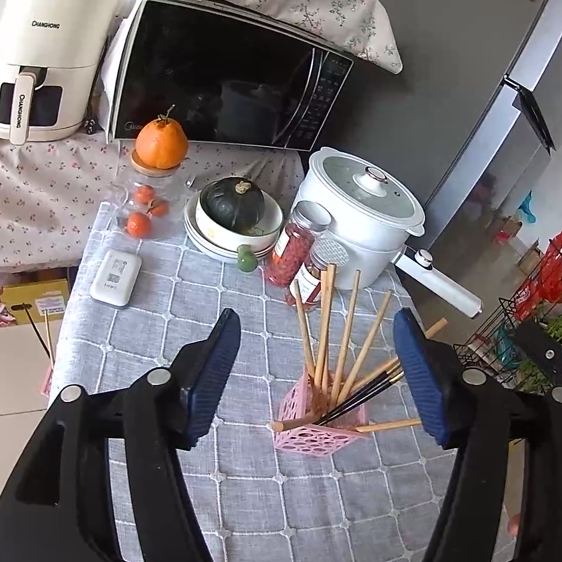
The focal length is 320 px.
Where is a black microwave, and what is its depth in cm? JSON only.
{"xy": [240, 75], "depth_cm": 49.5}
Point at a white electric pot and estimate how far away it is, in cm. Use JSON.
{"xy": [374, 213], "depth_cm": 47.7}
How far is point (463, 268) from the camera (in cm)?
126.2
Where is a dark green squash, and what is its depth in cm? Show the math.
Pixel: (231, 201)
Endpoints: (215, 222), (252, 182)
Apparent span = sqrt((252 - 215)^2 + (222 - 182)^2) = 54 px
True span: about 8.9 cm
Depth = focal length * true span / apparent span = 320 * 8.9 / 54 = 52.7 cm
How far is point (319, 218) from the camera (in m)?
0.47
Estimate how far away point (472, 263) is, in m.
1.34
